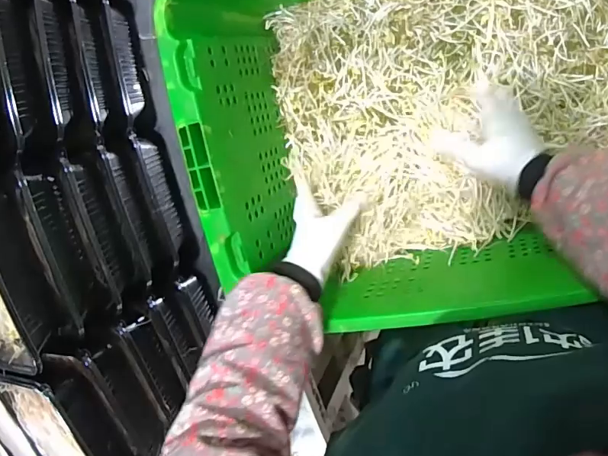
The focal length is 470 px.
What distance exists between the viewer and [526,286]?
433 millimetres

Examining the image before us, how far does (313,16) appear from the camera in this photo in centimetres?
58.1

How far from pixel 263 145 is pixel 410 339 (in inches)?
11.53

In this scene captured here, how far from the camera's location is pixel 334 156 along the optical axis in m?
0.58

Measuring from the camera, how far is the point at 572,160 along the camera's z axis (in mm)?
376

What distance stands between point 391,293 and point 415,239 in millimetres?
106

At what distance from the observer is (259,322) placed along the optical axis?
1.436 ft

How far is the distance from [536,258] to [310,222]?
0.851 feet

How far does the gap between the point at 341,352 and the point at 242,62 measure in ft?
2.00

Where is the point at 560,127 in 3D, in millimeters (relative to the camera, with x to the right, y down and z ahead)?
(334, -129, 538)

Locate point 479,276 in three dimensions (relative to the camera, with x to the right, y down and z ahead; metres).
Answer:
(0.188, 0.055, 0.483)

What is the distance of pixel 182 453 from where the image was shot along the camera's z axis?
0.34 meters

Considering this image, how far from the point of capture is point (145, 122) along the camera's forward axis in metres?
0.58

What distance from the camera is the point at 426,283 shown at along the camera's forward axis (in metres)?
0.51

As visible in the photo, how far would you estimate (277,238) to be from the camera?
0.58m

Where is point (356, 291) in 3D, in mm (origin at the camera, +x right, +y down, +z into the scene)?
(59, 74, 536)
